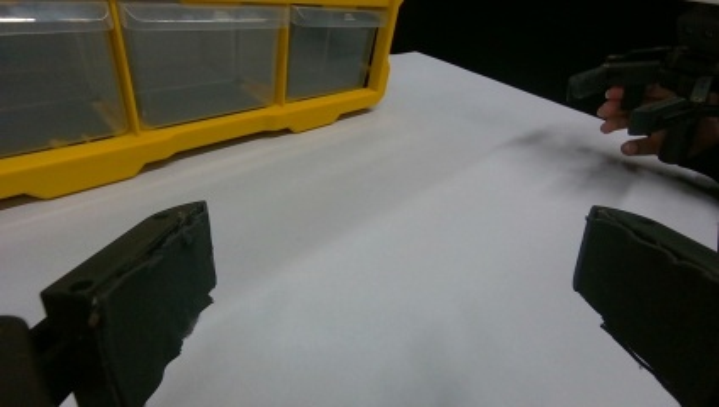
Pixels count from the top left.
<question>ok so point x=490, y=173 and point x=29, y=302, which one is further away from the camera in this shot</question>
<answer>point x=490, y=173</answer>
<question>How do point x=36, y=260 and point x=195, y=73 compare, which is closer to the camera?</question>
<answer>point x=36, y=260</answer>
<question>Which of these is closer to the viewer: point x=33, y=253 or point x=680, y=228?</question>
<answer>point x=33, y=253</answer>
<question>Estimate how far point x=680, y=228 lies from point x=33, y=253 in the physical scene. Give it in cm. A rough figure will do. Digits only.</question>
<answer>48</answer>
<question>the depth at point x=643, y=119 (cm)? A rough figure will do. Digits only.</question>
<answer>29</answer>
